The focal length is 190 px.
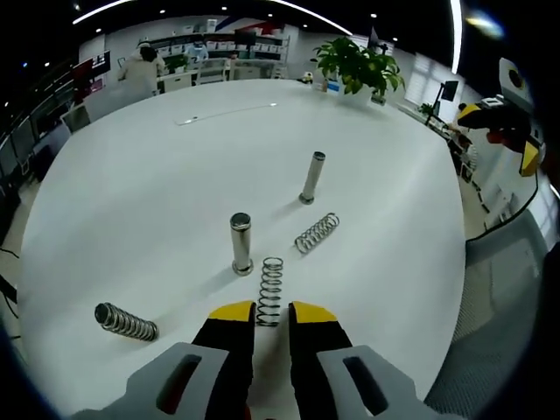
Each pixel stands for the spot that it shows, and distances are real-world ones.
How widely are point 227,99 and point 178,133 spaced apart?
0.956 feet

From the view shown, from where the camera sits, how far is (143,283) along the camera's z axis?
0.389 ft

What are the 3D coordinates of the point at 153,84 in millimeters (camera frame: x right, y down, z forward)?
(-1524, -1670, 1468)

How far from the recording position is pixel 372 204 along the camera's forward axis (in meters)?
0.215

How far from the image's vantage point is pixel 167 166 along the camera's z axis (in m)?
0.222

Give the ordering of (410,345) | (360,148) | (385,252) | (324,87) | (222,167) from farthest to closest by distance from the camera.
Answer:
(324,87)
(360,148)
(222,167)
(385,252)
(410,345)

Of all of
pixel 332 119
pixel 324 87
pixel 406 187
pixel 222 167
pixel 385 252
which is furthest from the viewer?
pixel 324 87

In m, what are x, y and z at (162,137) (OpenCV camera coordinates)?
(-0.219, -0.155, 0.285)

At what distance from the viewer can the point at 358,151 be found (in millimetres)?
317

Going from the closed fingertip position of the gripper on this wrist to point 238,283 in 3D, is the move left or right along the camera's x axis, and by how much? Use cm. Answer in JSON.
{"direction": "left", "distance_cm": 3.2}

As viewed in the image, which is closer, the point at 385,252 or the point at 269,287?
the point at 269,287

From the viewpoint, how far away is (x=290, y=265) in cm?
14.9

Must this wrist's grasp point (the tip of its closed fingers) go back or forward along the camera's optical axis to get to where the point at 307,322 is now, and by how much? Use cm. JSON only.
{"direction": "back", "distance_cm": 3.5}

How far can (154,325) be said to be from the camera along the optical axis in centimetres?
9.7

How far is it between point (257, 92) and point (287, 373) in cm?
78.5

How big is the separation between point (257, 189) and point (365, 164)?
0.204 metres

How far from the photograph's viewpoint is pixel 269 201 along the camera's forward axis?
7.70 inches

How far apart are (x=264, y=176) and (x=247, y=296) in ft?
0.481

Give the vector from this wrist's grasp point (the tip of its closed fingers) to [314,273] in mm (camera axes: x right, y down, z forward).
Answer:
(29, -13, 31)

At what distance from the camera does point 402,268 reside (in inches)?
6.14

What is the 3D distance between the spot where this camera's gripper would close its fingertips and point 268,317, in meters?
0.016

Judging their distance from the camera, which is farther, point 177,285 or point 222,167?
point 222,167

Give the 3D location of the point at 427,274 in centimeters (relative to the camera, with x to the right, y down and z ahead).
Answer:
(17.4, 6.4, 15.2)

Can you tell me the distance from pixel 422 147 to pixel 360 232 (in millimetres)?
621

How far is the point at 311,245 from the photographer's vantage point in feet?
0.533

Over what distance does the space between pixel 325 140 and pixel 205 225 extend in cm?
27.7

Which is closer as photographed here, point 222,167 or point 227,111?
point 222,167
